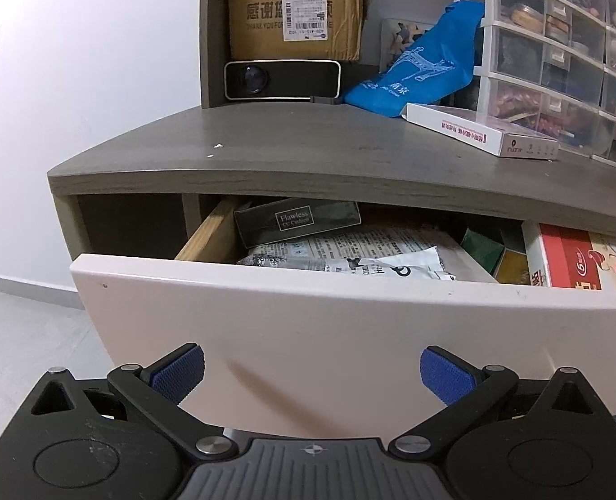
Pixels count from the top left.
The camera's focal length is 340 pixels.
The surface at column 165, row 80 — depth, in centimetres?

70.7

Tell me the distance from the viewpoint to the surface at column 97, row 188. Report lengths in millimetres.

222

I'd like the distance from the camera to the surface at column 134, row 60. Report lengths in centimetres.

67.9

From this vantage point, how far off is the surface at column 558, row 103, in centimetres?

38.7

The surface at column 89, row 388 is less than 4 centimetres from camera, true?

No

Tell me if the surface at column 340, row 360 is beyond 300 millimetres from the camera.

No

